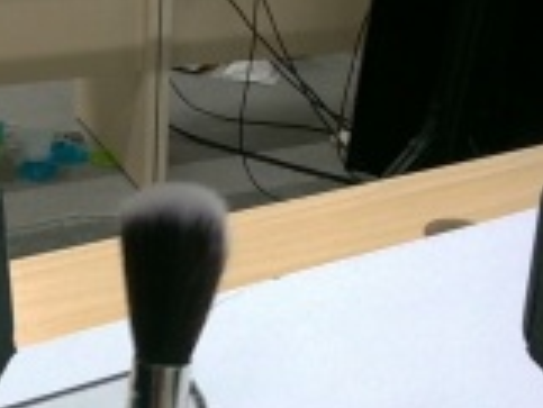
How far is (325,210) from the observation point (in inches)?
19.04

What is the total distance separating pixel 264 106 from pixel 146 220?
2166mm

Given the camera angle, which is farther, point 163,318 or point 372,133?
point 372,133

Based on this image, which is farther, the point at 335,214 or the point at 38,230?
the point at 38,230

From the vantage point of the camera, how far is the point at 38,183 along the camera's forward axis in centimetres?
181.7

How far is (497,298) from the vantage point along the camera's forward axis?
0.380 metres

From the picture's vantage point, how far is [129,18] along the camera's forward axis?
4.968 feet

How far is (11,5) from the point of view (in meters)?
1.378

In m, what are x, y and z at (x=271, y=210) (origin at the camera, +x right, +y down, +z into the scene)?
(-0.001, 0.004, 0.476)

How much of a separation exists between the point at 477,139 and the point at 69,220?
916 millimetres

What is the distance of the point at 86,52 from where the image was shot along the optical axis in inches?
59.17

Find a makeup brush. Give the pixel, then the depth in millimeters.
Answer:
(170,281), 136 millimeters

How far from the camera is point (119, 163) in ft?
6.147

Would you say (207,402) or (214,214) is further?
(207,402)

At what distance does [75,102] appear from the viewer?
6.797 feet

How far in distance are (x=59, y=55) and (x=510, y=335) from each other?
1.301 meters

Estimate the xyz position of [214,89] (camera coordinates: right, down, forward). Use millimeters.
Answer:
(-192, -375, 2368)

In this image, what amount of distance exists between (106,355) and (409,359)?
0.445ft
